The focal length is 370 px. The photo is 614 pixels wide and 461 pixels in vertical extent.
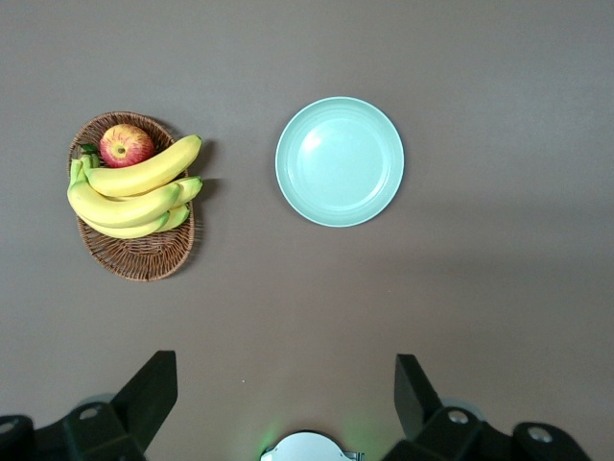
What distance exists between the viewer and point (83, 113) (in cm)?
61.4

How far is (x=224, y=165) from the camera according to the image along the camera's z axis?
61.5 cm

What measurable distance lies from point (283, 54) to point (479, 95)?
305mm

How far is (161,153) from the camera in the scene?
0.553 metres

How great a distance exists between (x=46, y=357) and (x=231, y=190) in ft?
1.681

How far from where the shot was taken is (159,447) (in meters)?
0.756

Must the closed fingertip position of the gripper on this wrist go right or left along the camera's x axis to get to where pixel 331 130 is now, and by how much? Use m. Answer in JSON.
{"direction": "right", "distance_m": 0.044}

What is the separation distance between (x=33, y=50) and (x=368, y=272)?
659 mm

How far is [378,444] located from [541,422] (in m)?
0.299

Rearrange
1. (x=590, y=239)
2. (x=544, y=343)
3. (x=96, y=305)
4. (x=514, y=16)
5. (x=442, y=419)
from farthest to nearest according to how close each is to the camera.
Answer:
1. (x=96, y=305)
2. (x=544, y=343)
3. (x=590, y=239)
4. (x=514, y=16)
5. (x=442, y=419)

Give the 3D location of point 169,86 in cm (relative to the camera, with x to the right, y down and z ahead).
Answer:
(-22.6, -23.7, 59.4)

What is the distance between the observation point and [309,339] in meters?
0.672

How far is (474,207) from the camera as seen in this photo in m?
0.596

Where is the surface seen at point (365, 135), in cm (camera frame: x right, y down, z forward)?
(8.6, -15.4, 58.0)

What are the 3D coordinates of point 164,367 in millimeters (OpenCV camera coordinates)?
(-54, 49, 137)

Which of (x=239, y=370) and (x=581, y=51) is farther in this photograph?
(x=239, y=370)

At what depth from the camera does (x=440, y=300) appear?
2.084 feet

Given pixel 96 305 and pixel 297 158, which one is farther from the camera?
pixel 96 305

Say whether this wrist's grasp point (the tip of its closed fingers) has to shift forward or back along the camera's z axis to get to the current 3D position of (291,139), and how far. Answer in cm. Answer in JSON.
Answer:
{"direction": "forward", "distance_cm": 41.9}

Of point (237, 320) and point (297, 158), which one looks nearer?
point (297, 158)

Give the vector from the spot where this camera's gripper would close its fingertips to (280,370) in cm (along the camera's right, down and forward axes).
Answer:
(-4.5, 19.0, 52.8)

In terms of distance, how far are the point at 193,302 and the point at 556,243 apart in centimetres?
62.8

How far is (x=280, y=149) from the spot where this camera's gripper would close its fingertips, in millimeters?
461

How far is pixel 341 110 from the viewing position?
570 mm

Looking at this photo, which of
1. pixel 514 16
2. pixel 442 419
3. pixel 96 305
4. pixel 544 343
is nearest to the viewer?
pixel 442 419

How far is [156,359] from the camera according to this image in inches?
5.54

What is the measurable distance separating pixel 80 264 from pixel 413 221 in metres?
0.601
